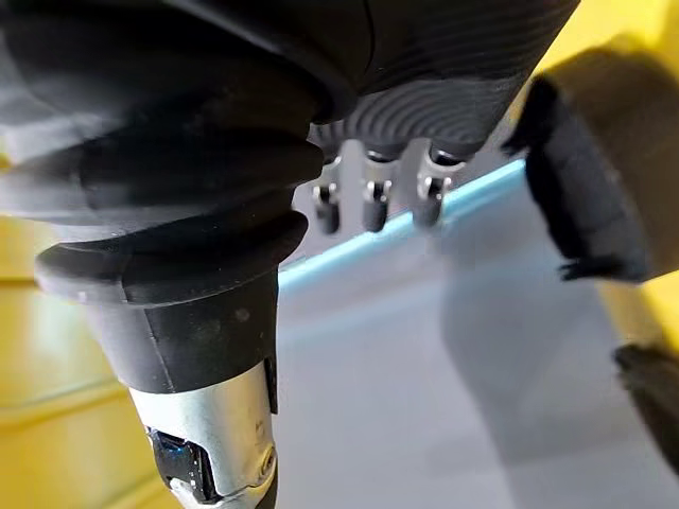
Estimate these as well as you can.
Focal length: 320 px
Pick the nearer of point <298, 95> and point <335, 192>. Point <298, 95>.
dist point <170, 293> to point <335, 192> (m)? 0.123 m.
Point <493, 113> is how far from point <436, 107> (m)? 0.020 m.
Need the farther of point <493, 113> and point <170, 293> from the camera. Point <493, 113>.
